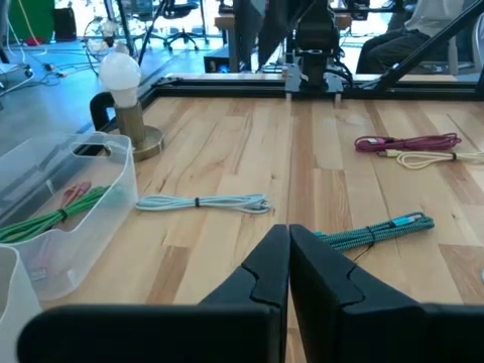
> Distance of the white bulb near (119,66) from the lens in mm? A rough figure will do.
Seen from the camera, the white bulb near (119,66) lies at a depth of 465 millimeters.
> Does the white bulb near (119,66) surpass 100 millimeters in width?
No.
